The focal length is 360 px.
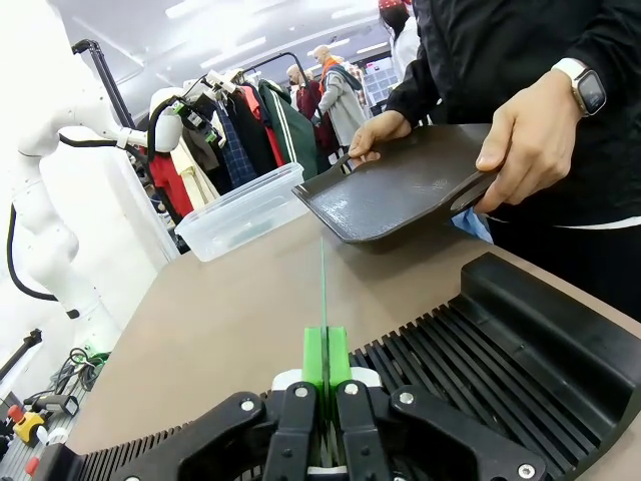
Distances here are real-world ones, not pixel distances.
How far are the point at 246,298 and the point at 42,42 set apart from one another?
214.6 centimetres

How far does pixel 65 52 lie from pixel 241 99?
1208mm

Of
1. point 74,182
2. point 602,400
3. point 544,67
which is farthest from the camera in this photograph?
point 74,182

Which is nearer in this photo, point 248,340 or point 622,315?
point 622,315

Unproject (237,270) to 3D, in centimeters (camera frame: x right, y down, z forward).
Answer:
(-15.5, 4.0, 66.4)

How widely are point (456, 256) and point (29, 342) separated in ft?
4.926

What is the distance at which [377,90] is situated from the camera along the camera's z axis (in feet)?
25.143

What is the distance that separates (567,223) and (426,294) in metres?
0.229

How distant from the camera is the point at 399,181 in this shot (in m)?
0.512

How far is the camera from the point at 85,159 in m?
1.674

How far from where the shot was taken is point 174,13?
275.2 cm

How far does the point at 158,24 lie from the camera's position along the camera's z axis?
2.799 metres

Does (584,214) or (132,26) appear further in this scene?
(132,26)

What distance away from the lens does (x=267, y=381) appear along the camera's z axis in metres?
0.321

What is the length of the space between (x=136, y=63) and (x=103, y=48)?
0.884 meters

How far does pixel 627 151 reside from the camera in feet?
0.987

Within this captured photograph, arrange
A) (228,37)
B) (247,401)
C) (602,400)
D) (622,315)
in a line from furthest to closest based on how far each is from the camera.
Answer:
(228,37), (622,315), (602,400), (247,401)

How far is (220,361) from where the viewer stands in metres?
0.389

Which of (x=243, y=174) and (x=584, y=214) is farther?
(x=243, y=174)

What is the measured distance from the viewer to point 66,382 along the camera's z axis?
77.6 cm

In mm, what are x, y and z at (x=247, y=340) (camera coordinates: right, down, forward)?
(-86, 107, 410)

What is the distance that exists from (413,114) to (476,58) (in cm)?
23.0

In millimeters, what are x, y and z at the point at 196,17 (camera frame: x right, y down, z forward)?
(-1312, -2442, 3119)
